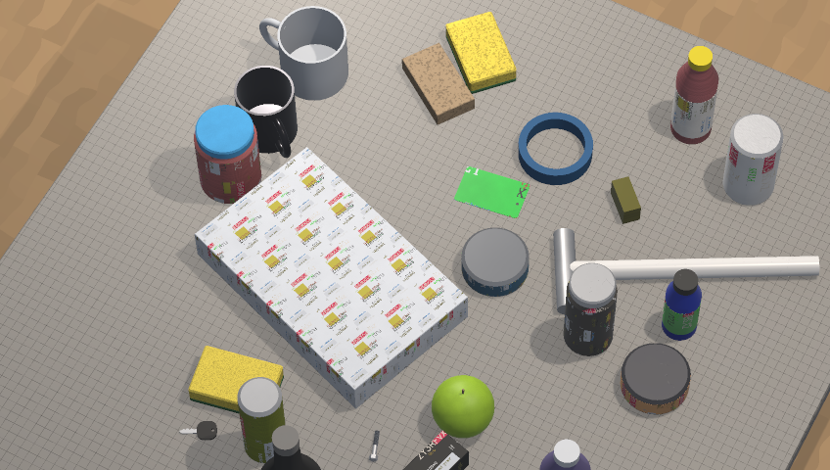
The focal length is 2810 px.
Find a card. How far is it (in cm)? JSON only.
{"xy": [491, 192], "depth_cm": 361.1}
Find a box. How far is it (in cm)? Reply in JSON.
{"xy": [438, 83], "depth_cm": 366.8}
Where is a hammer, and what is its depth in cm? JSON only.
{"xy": [674, 265], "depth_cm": 352.5}
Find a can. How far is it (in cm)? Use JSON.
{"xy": [494, 261], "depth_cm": 352.0}
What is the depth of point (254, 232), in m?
3.525
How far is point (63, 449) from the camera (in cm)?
343.5
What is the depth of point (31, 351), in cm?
350.4
